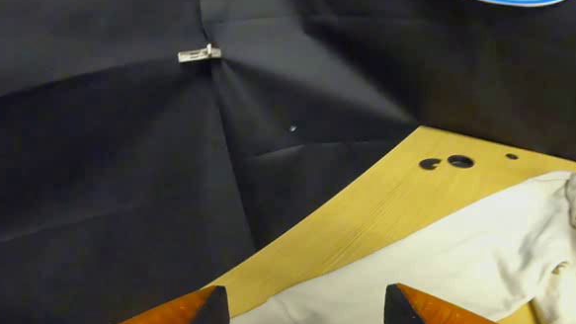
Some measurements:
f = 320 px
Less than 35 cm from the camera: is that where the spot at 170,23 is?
No
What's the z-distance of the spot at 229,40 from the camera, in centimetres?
Approximately 63.4 cm
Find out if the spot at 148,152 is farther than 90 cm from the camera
No
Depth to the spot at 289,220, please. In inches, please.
Approximately 31.6 in
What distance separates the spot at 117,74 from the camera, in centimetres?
Approximately 52.8 cm
